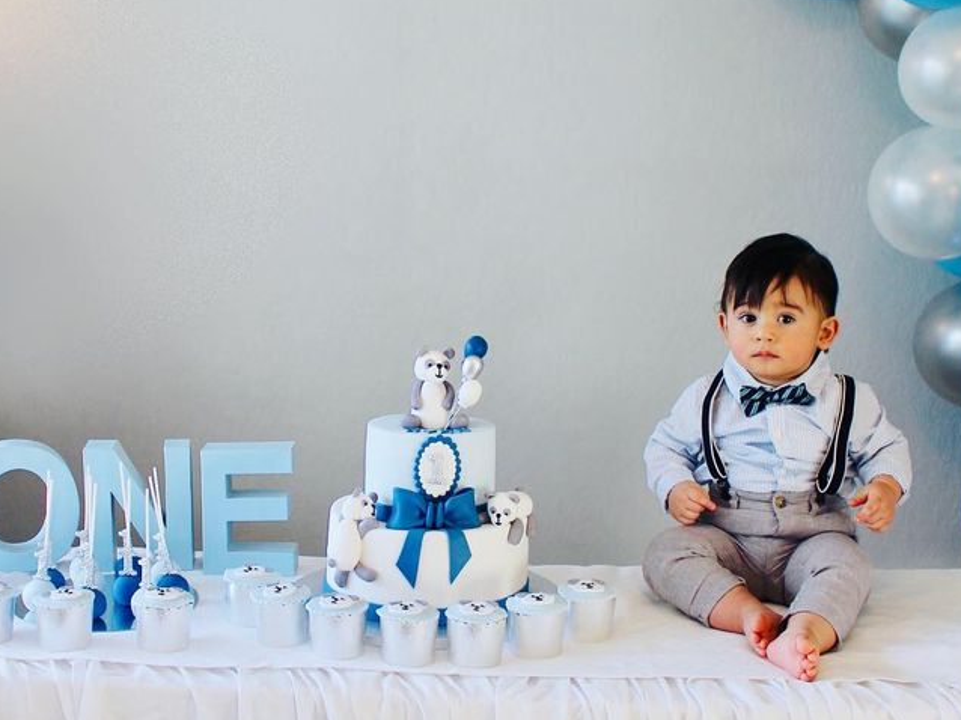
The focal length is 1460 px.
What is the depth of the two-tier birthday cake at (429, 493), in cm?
184.2
